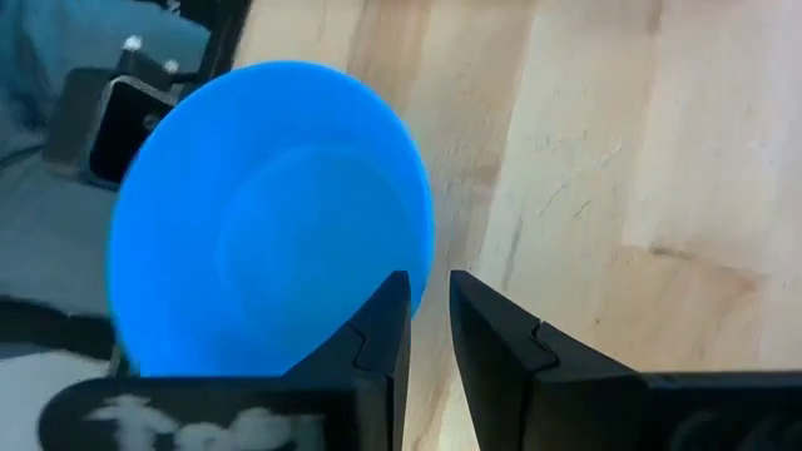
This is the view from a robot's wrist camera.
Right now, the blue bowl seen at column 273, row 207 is 76 mm from the gripper tips.
